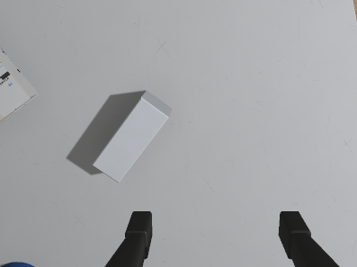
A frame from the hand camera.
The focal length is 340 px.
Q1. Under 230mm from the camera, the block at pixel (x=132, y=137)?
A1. No.

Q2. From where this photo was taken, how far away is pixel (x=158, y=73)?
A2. 449mm.

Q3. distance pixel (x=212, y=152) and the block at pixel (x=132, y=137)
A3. 120mm.

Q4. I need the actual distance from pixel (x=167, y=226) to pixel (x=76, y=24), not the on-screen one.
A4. 316mm.

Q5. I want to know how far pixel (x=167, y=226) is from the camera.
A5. 519mm.

